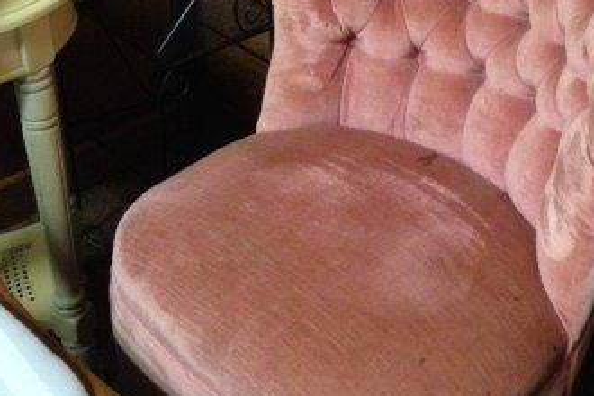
| depth reading for the turned table leg at [54, 206] | 7 ft |
| depth at point [490, 89] | 6 ft |
| the pink seat cushion at [341, 294] observed depth | 6 ft |
| range to point [384, 317] | 6 ft |
| point [375, 299] depth (from camera) | 6 ft |
| depth reading for point [517, 213] | 6 ft |
| measured distance point [517, 213] to the turned table leg at [54, 206] | 2 ft |
